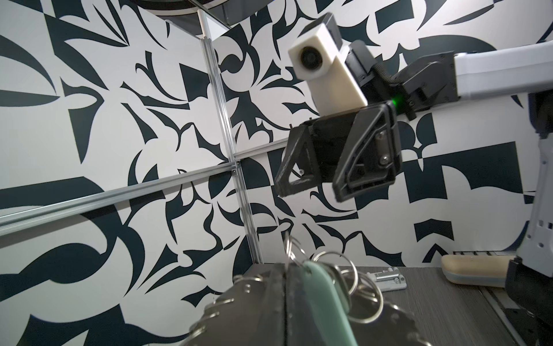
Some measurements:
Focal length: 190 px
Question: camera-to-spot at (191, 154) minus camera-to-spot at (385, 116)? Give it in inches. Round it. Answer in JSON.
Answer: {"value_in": 21}

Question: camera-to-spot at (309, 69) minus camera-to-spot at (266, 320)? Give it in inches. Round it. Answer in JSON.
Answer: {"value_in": 4}

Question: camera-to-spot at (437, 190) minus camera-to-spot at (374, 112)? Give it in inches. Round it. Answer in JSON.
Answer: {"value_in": 17}

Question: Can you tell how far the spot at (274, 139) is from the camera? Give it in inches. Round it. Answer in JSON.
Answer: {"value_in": 31}

